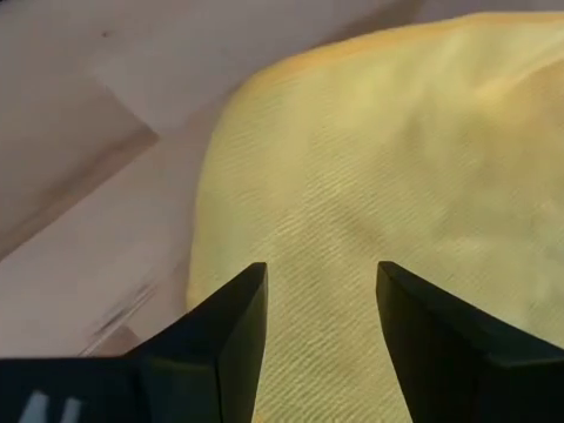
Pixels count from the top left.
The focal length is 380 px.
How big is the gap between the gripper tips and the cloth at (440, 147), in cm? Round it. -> approximately 10 centimetres
